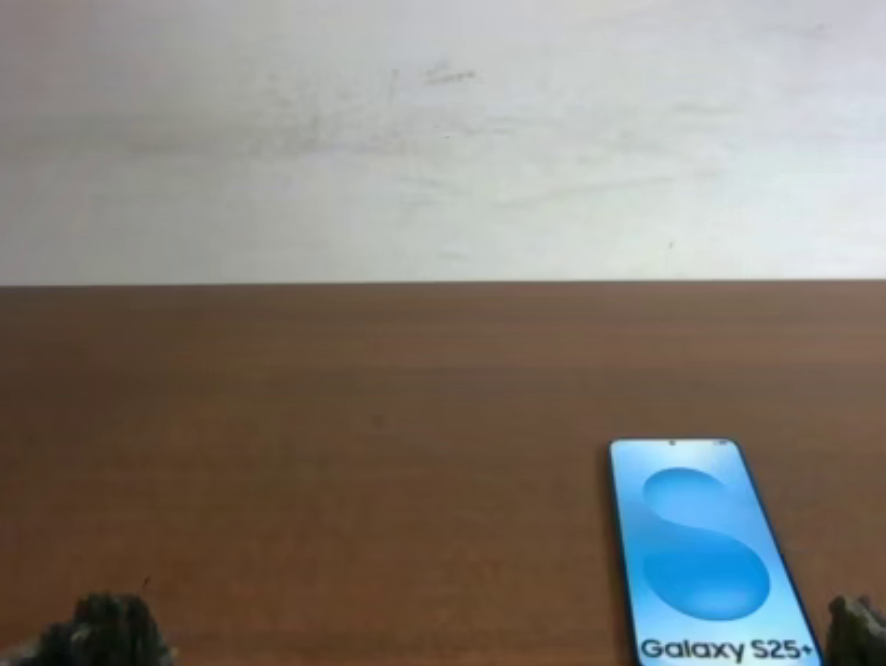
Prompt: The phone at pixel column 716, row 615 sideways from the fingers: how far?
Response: 3.6 inches to the right

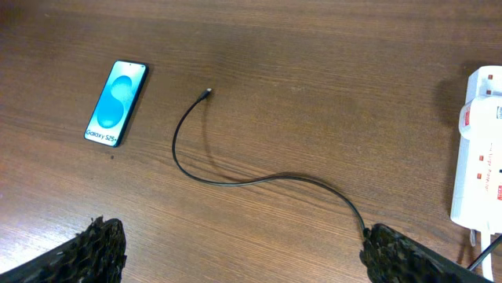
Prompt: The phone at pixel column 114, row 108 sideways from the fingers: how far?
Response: 9.6 inches to the left

